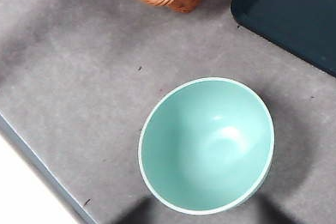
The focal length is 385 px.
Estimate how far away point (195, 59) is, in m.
0.43
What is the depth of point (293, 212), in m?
0.33
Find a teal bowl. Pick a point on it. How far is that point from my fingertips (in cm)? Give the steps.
Where the fingertips would meet: pixel (205, 208), depth: about 12.3 cm
Teal bowl: pixel (207, 145), depth: about 38.1 cm
Ahead = object depth - fingertip depth = 38.1 - 12.3 = 25.8 cm
Right of the fingertips: about 0.4 cm
Down from the fingertips: about 0.1 cm
Straight-line distance = sqrt(ahead^2 + right^2 + down^2) = sqrt(25.8^2 + 0.4^2 + 0.1^2) = 25.8 cm
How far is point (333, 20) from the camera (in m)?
0.39
